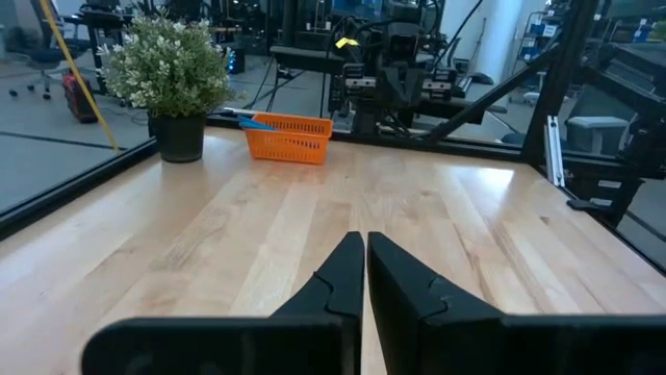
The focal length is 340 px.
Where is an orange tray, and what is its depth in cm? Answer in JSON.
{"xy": [292, 144], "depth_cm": 58.5}
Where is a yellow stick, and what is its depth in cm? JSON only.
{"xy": [63, 48], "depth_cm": 95.0}
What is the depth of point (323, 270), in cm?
7.7
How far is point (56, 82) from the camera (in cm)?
406.3
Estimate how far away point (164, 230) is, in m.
0.385
